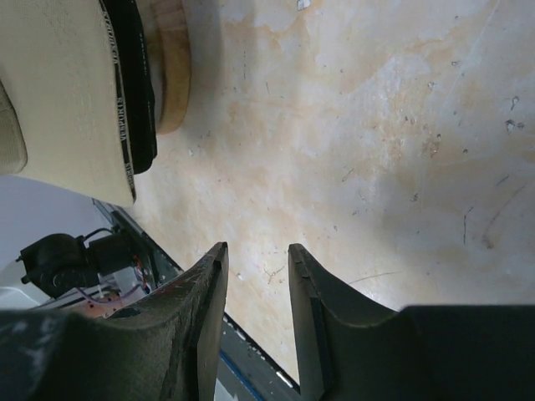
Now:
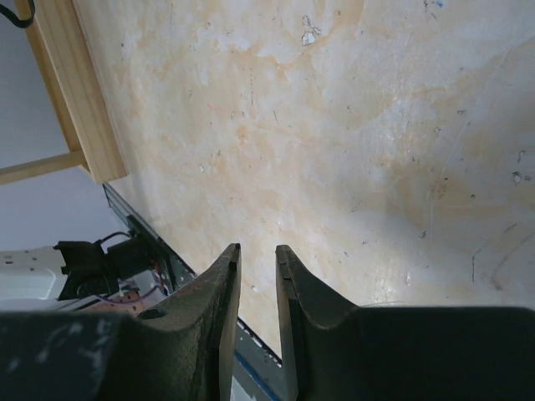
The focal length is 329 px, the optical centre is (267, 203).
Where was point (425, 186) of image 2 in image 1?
[417, 146]
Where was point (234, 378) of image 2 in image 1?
[217, 376]
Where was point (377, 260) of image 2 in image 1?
[367, 230]
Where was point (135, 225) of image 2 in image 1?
[120, 220]
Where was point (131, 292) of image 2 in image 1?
[112, 294]
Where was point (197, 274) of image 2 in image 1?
[181, 269]
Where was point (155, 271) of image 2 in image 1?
[137, 267]
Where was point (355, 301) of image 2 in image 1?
[345, 278]
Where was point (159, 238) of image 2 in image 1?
[143, 233]
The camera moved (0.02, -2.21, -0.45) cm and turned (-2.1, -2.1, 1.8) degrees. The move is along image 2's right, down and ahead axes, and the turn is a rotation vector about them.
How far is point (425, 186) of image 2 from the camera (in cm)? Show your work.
Same point in image 1: (417, 146)
Lens distortion: small
Corrected for the turn = (417, 146) rotated by (2.1, 2.1, -1.8) degrees = (431, 127)
Disparity in y = 127 - 186 = -59 px
Pixels from centre = 127 - 203 = -76 px
Depth = (focal length × move down - pixels from centre × move ahead) / disparity = (329 × (-2.21) - (-76) × (-0.45)) / (-59) = (-727.09 - 34.2) / (-59) = -761.29 / (-59) = 12.9 cm
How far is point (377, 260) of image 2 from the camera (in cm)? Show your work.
Same point in image 1: (367, 230)
Lens distortion: small
Corrected for the turn = (367, 230) rotated by (2.1, 2.1, -1.8) degrees = (381, 215)
Disparity in y = 215 - 260 = -45 px
Pixels from centre = 215 - 203 = 12 px
Depth = (focal length × move down - pixels from centre × move ahead) / disparity = (329 × (-2.21) - 12 × (-0.45)) / (-45) = (-727.09 - (-5.4)) / (-45) = -721.69 / (-45) = 16.0 cm
